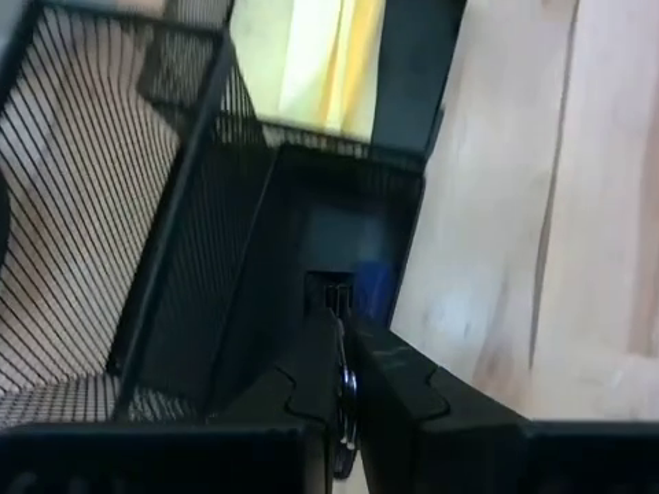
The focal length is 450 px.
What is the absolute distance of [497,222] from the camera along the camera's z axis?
18.9 cm

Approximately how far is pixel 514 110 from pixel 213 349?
163 millimetres

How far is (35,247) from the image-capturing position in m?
0.20

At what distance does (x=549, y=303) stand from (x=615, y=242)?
3.7 centimetres

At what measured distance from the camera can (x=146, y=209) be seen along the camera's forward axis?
7.98 inches

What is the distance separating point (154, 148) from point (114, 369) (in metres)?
0.10

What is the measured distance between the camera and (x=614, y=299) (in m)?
0.18

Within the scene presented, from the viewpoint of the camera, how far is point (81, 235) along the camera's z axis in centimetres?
20.2

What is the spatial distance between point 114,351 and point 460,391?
0.17 m

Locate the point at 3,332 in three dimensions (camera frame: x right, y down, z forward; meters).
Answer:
(-0.152, 0.040, 0.196)

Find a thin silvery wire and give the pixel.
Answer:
[342,395]

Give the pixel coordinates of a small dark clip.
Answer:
(331, 292)

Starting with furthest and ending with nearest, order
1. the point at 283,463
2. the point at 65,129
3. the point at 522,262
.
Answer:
the point at 65,129, the point at 522,262, the point at 283,463

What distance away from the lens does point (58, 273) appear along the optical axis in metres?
0.20

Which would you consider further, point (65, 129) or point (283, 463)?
point (65, 129)

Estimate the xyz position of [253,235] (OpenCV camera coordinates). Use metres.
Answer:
(-0.033, -0.005, 0.190)

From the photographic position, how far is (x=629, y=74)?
0.645 ft

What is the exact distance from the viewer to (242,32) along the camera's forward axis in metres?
0.20
